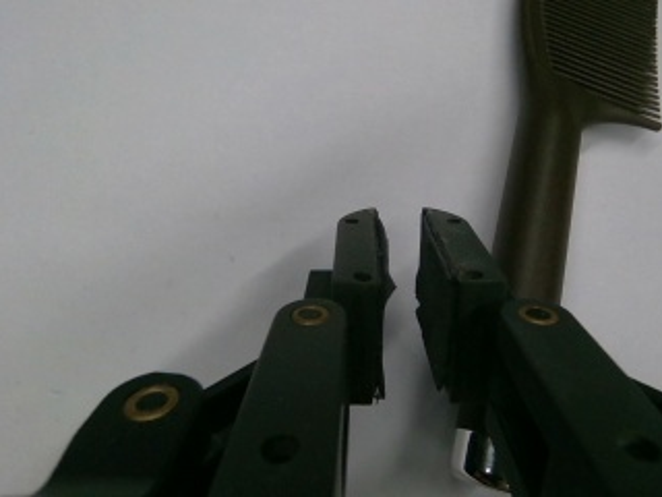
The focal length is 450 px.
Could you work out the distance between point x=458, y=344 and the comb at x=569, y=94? 95 millimeters.
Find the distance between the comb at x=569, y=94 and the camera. 128 millimeters.
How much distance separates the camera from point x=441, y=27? 150 millimeters.
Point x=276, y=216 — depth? 127 millimeters.
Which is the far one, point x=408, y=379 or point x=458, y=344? Point x=408, y=379.
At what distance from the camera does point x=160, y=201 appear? 128 millimeters.
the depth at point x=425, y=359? 114 millimeters.
